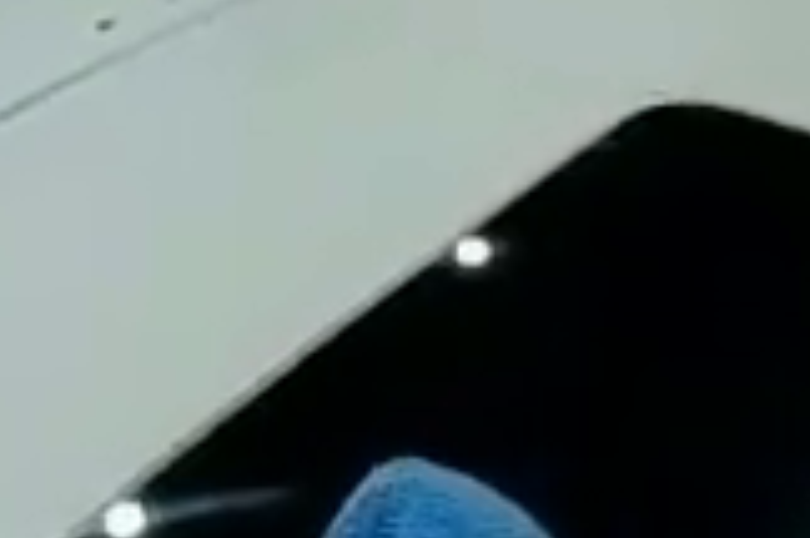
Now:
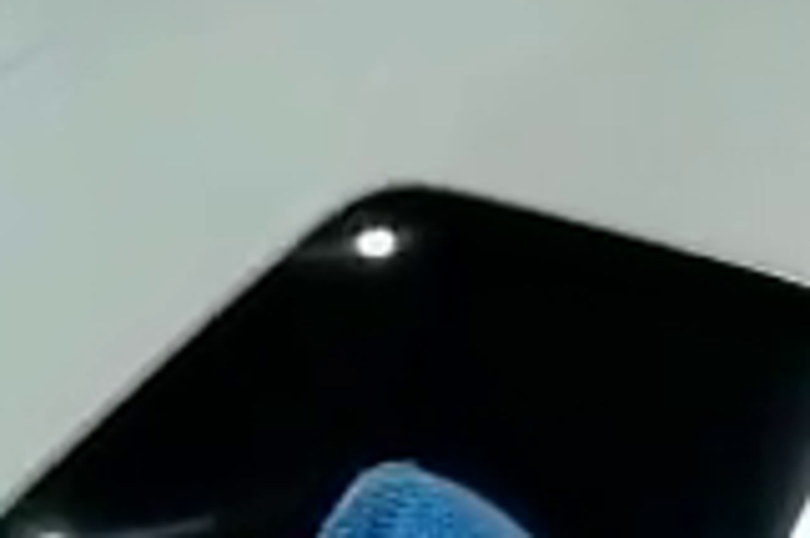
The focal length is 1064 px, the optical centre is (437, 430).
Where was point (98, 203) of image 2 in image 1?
[379, 103]
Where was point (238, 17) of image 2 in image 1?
out of view
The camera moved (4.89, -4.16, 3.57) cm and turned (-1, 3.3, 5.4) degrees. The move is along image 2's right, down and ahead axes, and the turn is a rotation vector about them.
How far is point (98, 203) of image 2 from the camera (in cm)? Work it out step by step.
Same point in image 1: (379, 103)
Lens distortion: too large to triangulate
Depth ≈ 28.4 cm
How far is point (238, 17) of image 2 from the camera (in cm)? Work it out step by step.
Same point in image 1: out of view, so can't triangulate
Depth ≈ 37.7 cm
